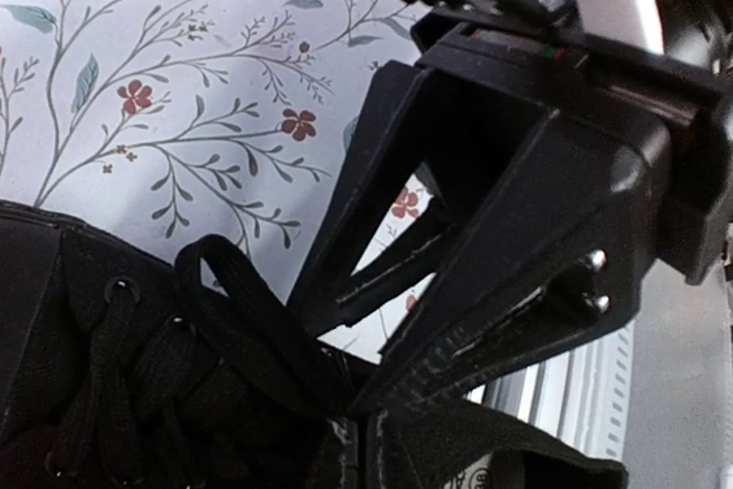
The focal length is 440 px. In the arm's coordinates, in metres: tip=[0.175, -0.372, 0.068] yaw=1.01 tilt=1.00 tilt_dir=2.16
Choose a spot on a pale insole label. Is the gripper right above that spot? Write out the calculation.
Pale insole label: pixel (472, 484)
Going straight down, the gripper lands at: (265, 420)
Error right in the image ≈ 0.078 m
Error up in the image ≈ -0.029 m
Image right, in the arm's axes = (cos(yaw), sin(yaw)) = (cos(1.01), sin(1.01)) = (0.532, 0.847)
Image up, in the arm's axes = (-sin(yaw), cos(yaw)) = (-0.847, 0.532)
Move = error right × image right + error up × image up = 0.078 × (0.532, 0.847) + (-0.029) × (-0.847, 0.532) = (0.066, 0.051) m
New position = tip + move = (0.175, -0.372) + (0.066, 0.051) = (0.241, -0.321) m
Length of the move = √(0.066² + 0.051²) = 0.083 m
Lined up (within 0.02 m)? 0.083 ≥ 0.02, so no
